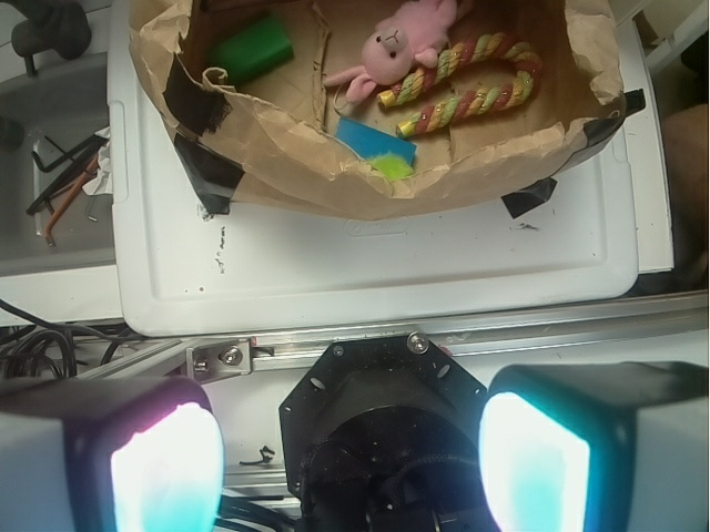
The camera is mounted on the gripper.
- What's the camera depth reading for the white counter @ (367, 266)?
a. 11 in b. 16 in c. 24 in
- a.
- From the camera's point of view, is the point at (422, 123) more than 4.7 in away?
a. No b. Yes
- b.
- Let me check the distance from the point at (318, 198) to the white counter @ (367, 266).
a. 5 in b. 3 in
- a.
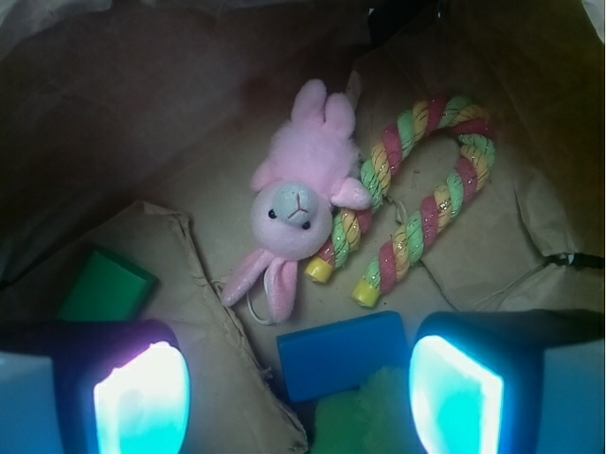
- What's the camera depth reading for the yellow-green plush toy @ (365, 420)?
a. 15 in b. 9 in c. 5 in
- c.
- From the camera's point of view, is the pink bunny @ (298, 193) more than 10 in away?
a. No b. Yes
- a.
- Let me check the distance from the green block @ (104, 285) to the pink bunny @ (298, 193).
a. 4 in b. 3 in
- a.
